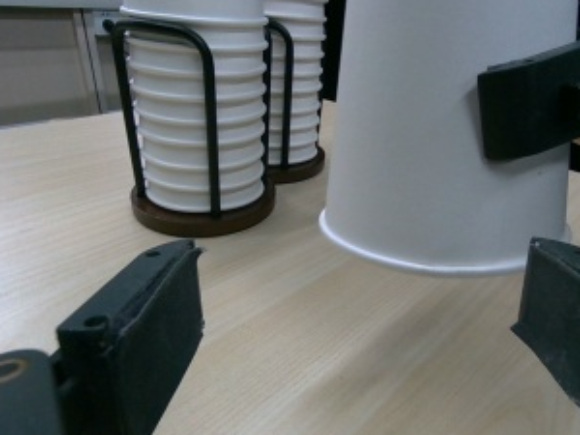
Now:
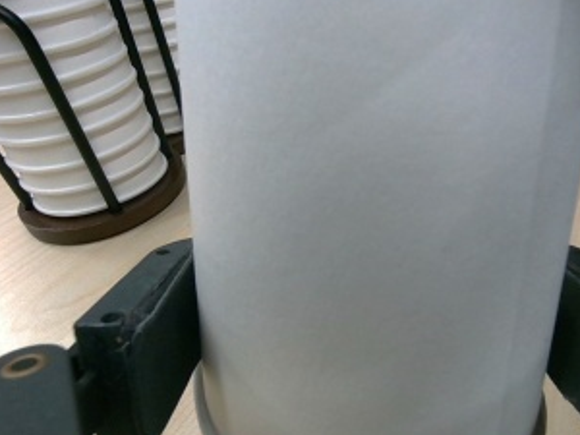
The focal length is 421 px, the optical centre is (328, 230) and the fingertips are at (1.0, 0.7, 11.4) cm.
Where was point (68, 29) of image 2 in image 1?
[235, 63]
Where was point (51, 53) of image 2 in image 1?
[217, 77]
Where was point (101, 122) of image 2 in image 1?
[231, 140]
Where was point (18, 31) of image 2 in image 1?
[204, 56]
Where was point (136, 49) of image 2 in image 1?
[269, 90]
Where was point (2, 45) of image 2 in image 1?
[185, 64]
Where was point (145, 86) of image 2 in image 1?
[267, 121]
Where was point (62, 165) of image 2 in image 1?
[188, 166]
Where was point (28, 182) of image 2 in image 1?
[152, 173]
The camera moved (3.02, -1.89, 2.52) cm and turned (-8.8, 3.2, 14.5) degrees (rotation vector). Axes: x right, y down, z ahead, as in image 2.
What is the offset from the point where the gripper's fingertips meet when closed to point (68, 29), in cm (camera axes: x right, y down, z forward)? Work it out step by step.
In image 1: (235, 63)
Lens distortion: small
With the camera's turn undone = (235, 63) rotated by (8.8, -3.2, -14.5) degrees = (151, 15)
Disparity in x = 151 − 68 = 83 px
Pixels from centre = 151 − 328 = -177 px
Depth = (focal length × move right − pixels from centre × move ahead) / disparity = (421 × 3.02 − (-177) × 2.52) / 83 = (1271.42 − (-446.04)) / 83 = 1717.46 / 83 = 20.7 cm
Right of the camera ≈ -12.9 cm
Down from the camera ≈ -10.0 cm
Offset = (right, down, depth) − fingertips = (-12.9, -10.0, 20.7) − (1.0, 0.7, 11.4) = (-13.9, -10.7, 9.3) cm
Between the fingers? no
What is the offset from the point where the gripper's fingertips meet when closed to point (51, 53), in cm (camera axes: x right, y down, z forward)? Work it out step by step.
In image 1: (217, 77)
Lens distortion: small
With the camera's turn undone = (217, 77) rotated by (8.8, -3.2, -14.5) degrees = (137, 35)
Disparity in x = 137 − 51 = 86 px
Pixels from centre = 137 − 328 = -191 px
Depth = (focal length × move right − pixels from centre × move ahead) / disparity = (421 × 3.02 − (-191) × 2.52) / 86 = (1271.42 − (-481.32)) / 86 = 1752.74 / 86 = 20.4 cm
Right of the camera ≈ -13.6 cm
Down from the camera ≈ -8.7 cm
Offset = (right, down, depth) − fingertips = (-13.6, -8.7, 20.4) − (1.0, 0.7, 11.4) = (-14.6, -9.4, 9.0) cm
Between the fingers? no
